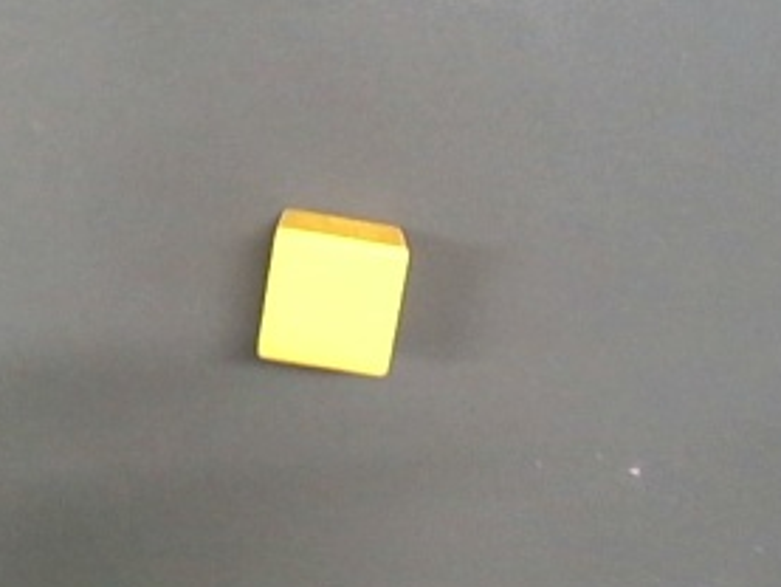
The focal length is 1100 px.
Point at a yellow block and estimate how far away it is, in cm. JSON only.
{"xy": [334, 269], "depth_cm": 39.9}
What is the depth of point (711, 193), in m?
0.44
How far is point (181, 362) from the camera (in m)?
0.46
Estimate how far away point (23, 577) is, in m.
0.48
